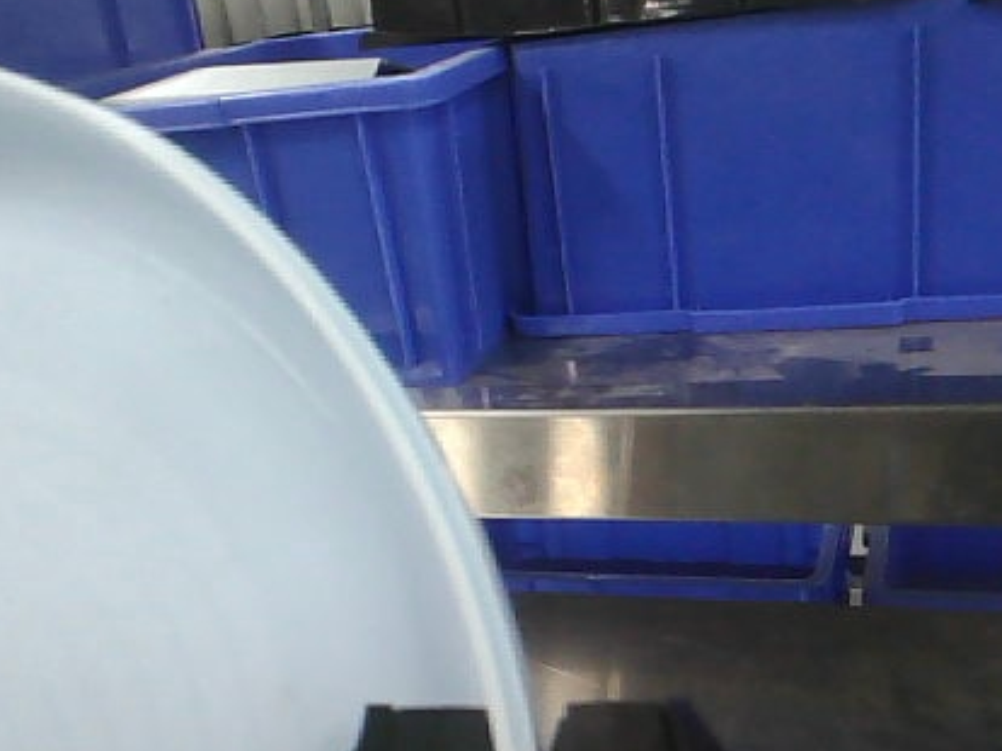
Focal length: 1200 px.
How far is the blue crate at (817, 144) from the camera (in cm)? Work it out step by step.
Physical size ≈ 16.8 cm
Edges: (810, 11), (828, 326)
Size in the image = √((828 - 810)² + (326 - 11)²) = 316 px
Distance = focal length × physical size / size in the image = 1200 × 16.8 / 316 = 63.8 cm
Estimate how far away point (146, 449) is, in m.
0.149
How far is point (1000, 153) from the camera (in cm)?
63.7
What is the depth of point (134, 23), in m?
0.951
